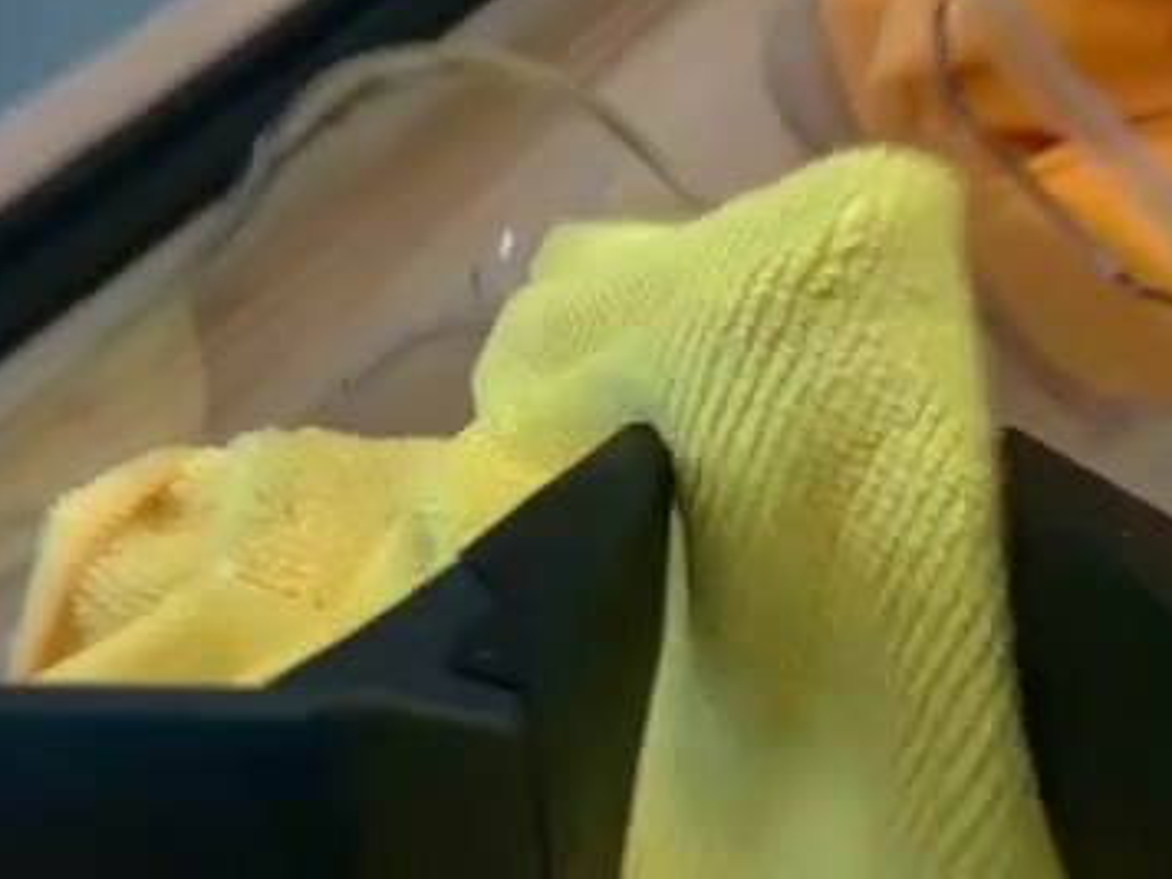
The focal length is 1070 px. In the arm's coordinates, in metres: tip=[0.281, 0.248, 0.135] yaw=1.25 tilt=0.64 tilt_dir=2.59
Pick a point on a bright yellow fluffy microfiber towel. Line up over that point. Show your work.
Bright yellow fluffy microfiber towel: pixel (762, 330)
Spot straight below the gripper: (833, 482)
Error right in the picture ~ -0.011 m
Error up in the picture ~ 0.011 m
Picture right, in the arm's axes = (cos(yaw), sin(yaw)) = (cos(1.25), sin(1.25)) = (0.315, 0.949)
Picture up, in the arm's axes = (-sin(yaw), cos(yaw)) = (-0.949, 0.315)
Move = error right * picture right + error up * picture up = -0.011 * (0.315, 0.949) + 0.011 * (-0.949, 0.315) = (-0.014, -0.007) m
Target = tip + move = (0.281, 0.248) + (-0.014, -0.007) = (0.267, 0.241) m
Distance to move = sqrt((-0.014)**2 + (-0.007)**2) = 0.016 m
Already lined up (within 0.02 m)? 0.016 < 0.02, so yes
